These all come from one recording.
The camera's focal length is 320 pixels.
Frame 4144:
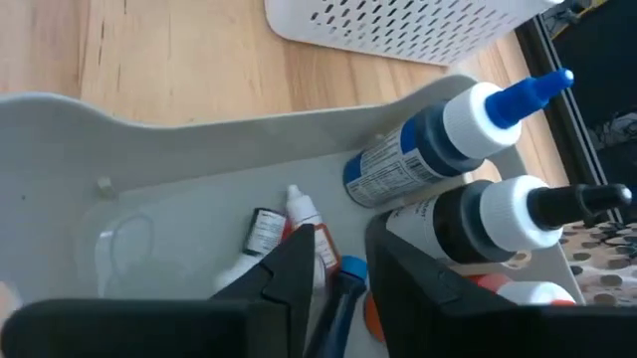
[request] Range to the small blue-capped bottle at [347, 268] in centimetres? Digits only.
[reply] 17
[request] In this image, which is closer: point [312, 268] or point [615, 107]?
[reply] point [312, 268]
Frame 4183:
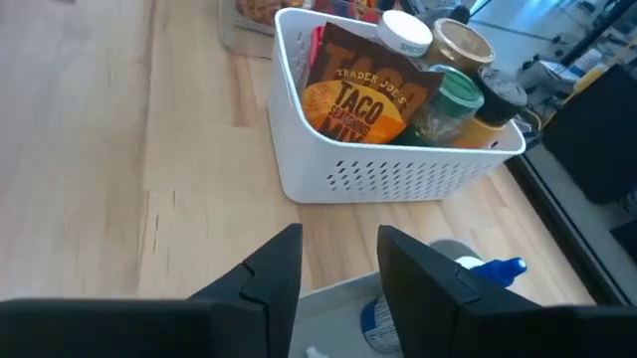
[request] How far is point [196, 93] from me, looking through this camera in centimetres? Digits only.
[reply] 29
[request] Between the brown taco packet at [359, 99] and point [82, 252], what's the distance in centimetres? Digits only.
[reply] 20
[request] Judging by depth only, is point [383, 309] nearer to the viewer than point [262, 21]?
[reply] yes
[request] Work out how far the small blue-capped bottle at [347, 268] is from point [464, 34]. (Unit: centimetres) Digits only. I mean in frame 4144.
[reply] 18
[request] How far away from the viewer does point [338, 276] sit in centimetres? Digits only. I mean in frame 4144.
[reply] 17
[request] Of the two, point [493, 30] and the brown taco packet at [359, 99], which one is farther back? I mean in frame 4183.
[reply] point [493, 30]
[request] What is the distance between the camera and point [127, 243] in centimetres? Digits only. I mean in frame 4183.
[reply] 20
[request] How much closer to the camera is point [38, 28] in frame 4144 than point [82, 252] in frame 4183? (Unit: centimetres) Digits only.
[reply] 4
